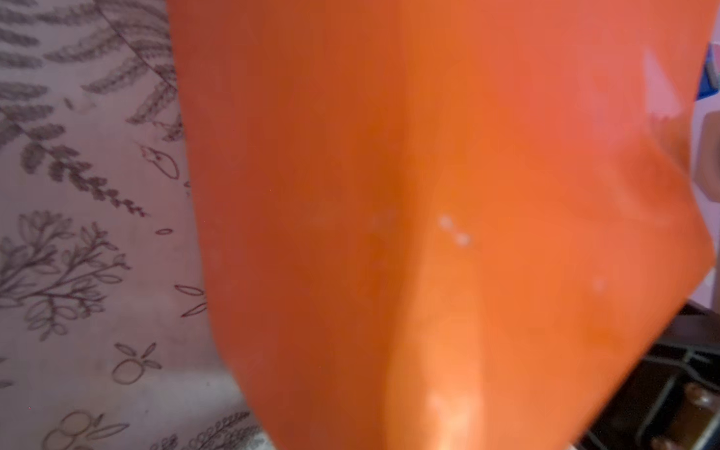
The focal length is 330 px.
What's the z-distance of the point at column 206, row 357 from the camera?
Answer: 9.3 cm.
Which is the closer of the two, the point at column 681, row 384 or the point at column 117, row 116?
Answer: The point at column 117, row 116.
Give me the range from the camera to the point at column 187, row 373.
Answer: 9.0 cm.
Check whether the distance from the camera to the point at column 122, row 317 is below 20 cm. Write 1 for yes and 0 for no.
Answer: 1
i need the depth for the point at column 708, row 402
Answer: 9.8 cm.
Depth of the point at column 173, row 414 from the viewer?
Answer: 8.8 cm.
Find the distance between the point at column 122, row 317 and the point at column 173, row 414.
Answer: 2.7 cm.
